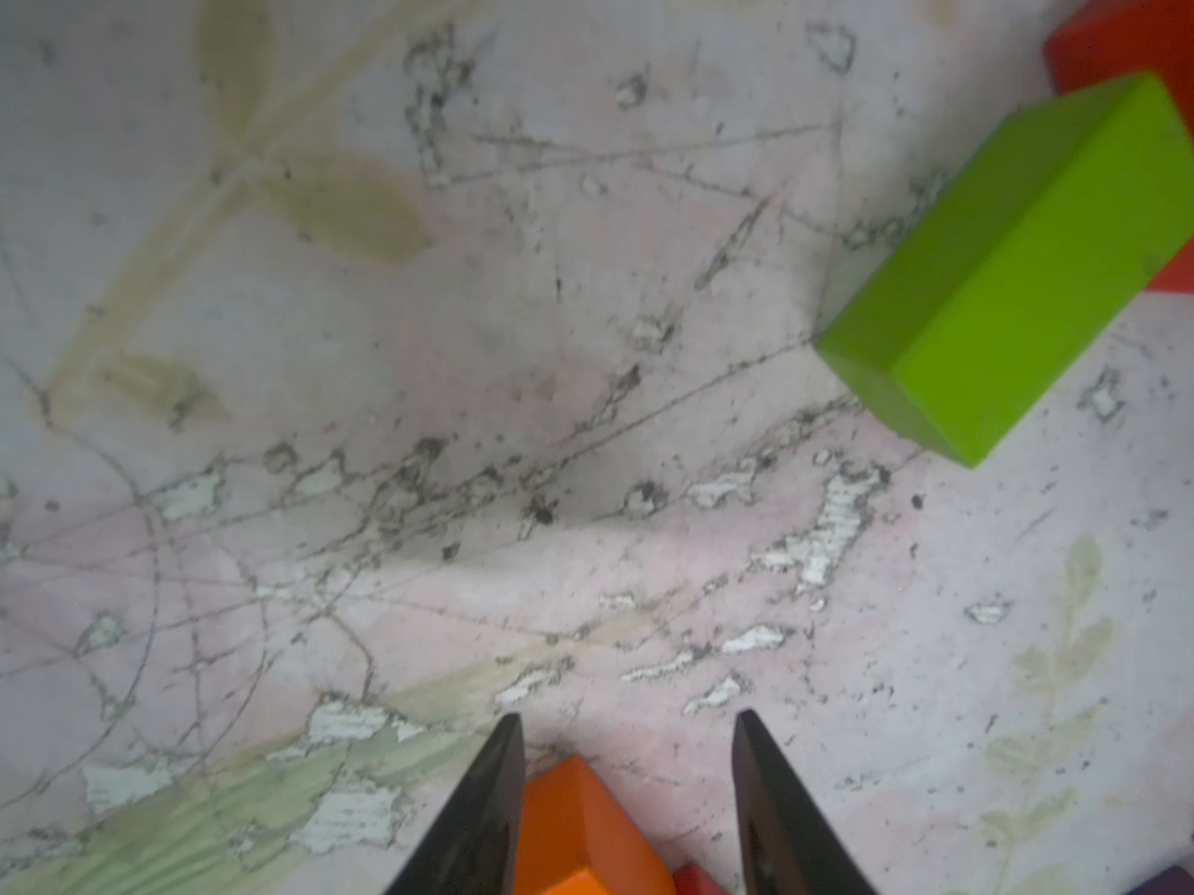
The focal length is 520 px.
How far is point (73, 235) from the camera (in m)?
0.09
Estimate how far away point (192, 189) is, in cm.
9.2
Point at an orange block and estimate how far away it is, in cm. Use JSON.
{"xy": [590, 871], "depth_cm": 11.8}
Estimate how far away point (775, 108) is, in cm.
10.3
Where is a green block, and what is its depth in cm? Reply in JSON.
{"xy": [1084, 194], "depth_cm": 8.7}
